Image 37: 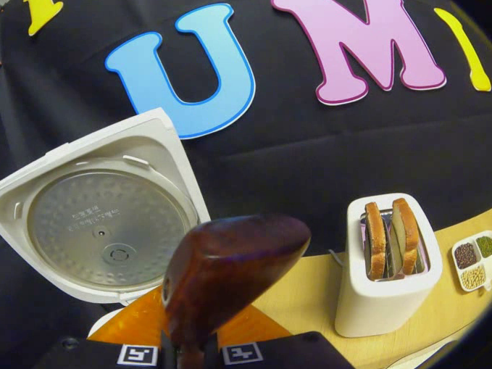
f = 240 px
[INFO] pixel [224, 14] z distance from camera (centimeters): 35.2
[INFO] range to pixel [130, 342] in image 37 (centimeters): 6.4
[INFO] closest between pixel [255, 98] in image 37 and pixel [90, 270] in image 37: pixel [90, 270] in image 37
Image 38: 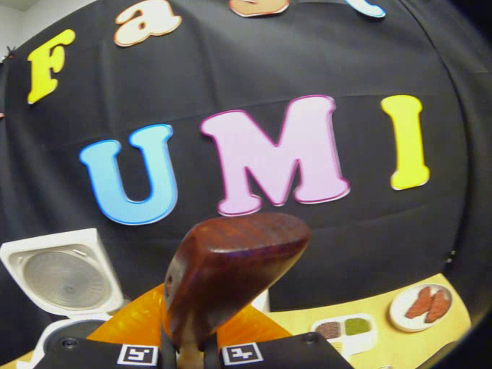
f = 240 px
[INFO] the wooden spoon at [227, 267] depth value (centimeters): 5.5
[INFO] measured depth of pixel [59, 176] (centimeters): 57.0
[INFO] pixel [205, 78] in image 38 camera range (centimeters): 56.1
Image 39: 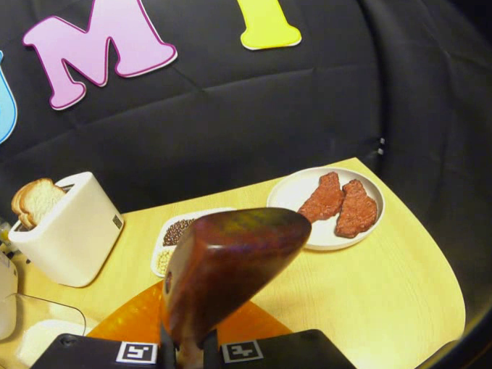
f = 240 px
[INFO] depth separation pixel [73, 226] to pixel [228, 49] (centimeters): 13.8
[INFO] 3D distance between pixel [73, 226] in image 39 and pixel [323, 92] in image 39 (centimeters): 66.7
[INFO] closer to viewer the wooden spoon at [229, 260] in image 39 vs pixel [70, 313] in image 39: wooden spoon at [229, 260] in image 39
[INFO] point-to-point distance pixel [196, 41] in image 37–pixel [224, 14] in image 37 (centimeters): 9.4
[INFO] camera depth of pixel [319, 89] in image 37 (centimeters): 41.3
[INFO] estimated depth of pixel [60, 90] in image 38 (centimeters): 53.1
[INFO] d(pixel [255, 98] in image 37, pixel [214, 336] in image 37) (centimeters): 44.7
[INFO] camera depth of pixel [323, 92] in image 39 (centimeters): 55.5
